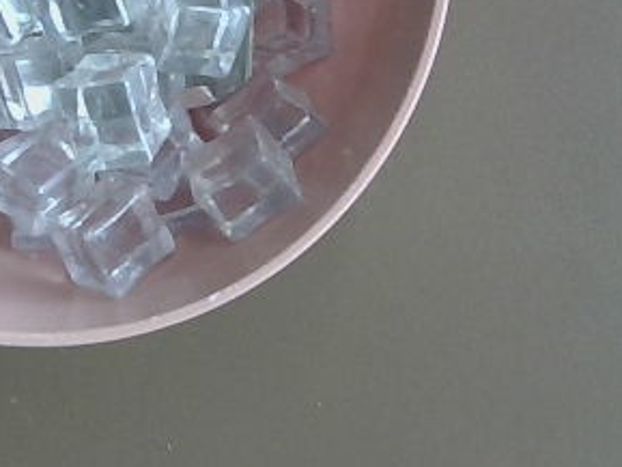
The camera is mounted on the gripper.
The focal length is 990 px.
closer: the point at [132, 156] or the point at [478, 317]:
The point at [132, 156]
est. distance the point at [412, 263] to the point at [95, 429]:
5 inches
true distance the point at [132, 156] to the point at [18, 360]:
5 inches
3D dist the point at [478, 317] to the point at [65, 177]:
7 inches
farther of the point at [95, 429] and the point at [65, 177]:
The point at [95, 429]
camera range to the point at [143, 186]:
10 inches
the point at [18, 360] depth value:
14 inches
